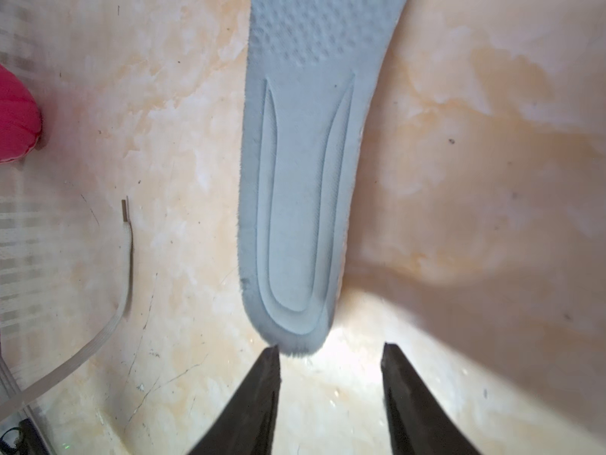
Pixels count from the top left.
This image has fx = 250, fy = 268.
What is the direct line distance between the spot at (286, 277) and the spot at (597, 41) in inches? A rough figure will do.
6 in
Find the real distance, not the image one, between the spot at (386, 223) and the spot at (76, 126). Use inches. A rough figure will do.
13 in
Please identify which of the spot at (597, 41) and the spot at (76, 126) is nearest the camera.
the spot at (597, 41)
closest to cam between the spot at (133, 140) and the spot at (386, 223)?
the spot at (386, 223)
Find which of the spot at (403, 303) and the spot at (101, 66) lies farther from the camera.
the spot at (101, 66)
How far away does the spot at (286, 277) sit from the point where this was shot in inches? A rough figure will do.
5 in
